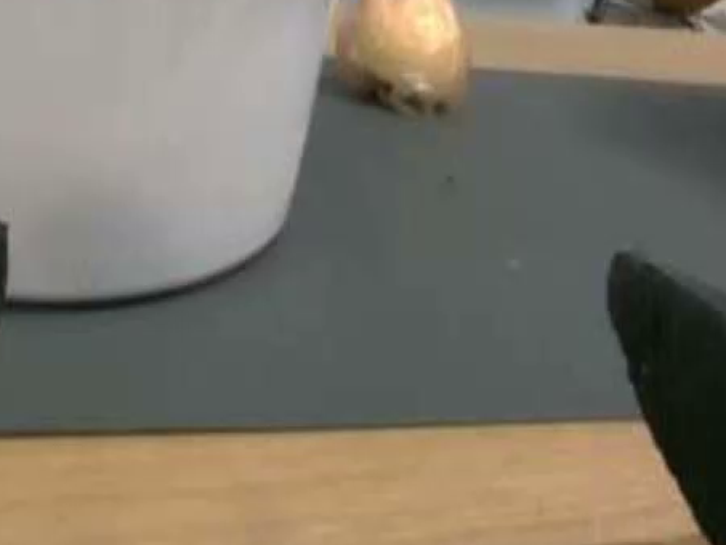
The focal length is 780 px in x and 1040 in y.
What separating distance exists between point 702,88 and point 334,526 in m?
0.58

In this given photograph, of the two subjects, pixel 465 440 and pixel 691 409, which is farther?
pixel 465 440

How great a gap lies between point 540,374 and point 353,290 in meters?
0.07

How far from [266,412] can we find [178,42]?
0.262ft

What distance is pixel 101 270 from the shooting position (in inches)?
8.96

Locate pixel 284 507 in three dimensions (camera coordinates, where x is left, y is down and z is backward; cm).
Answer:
(1.9, 4.2, -18.7)

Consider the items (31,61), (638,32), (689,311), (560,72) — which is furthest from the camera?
(638,32)

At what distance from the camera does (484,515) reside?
200mm

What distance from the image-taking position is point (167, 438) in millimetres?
197

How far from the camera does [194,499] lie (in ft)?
0.60

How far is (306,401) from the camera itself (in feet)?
0.72

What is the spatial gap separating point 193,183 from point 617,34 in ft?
2.41

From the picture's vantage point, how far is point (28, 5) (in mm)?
185

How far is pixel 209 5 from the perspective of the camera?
0.682 feet

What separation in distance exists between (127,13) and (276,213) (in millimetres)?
94

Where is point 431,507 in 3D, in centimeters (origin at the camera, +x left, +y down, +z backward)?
(-1.6, 4.4, -19.8)

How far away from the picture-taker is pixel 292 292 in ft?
0.89

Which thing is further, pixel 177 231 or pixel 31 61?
pixel 177 231

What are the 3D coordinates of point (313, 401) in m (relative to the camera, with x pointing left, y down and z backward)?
(0.015, 0.027, -0.221)

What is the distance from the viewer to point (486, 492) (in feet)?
0.68

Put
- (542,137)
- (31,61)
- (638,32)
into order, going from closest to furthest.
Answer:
(31,61), (542,137), (638,32)

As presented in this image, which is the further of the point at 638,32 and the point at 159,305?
the point at 638,32

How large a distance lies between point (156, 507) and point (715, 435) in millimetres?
119
